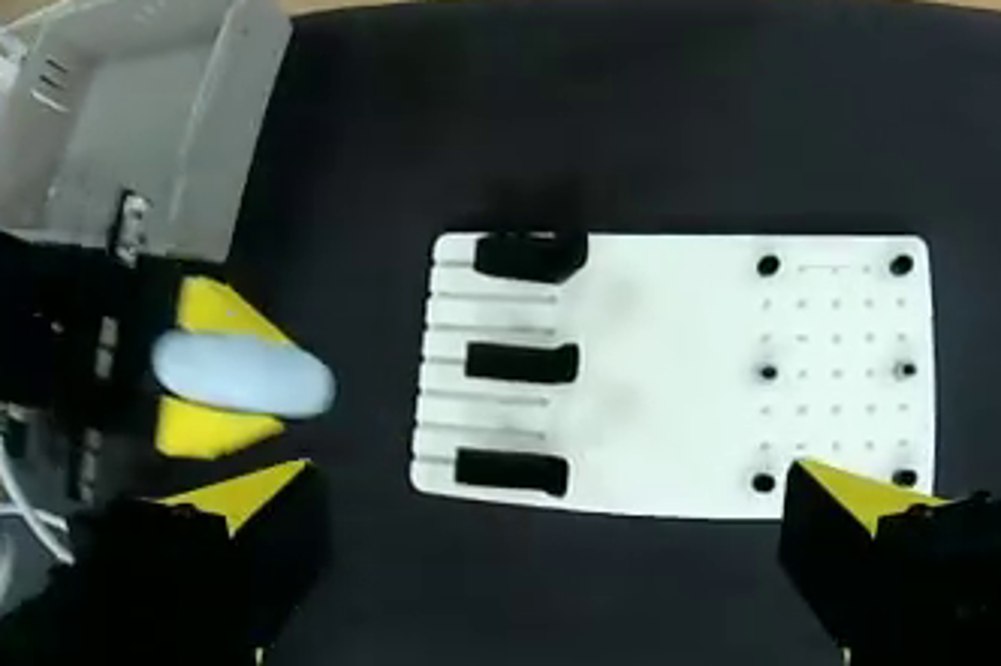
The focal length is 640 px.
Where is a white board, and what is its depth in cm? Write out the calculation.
Location: (728, 372)
Edge pixels: (672, 236), (672, 516)
Apparent span = 516 - 236 = 280 px
True span ≈ 15.7 cm
Distance from the camera = focal length * true span / apparent span = 640 * 15.7 / 280 = 35.9 cm
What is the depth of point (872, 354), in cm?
32.2
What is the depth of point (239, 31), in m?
0.408
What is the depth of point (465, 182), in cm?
40.9
